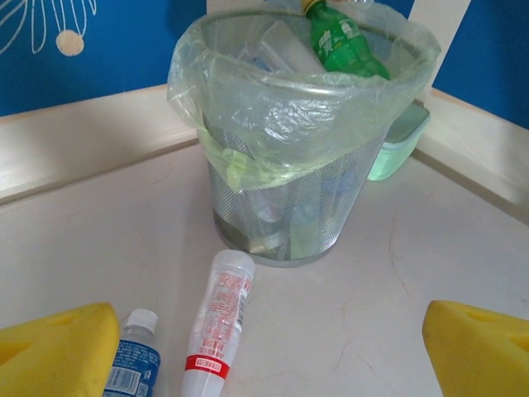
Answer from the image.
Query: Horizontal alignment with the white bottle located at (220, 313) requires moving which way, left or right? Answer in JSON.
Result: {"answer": "left"}
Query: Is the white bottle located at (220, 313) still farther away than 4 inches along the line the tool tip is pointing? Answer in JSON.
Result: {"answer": true}
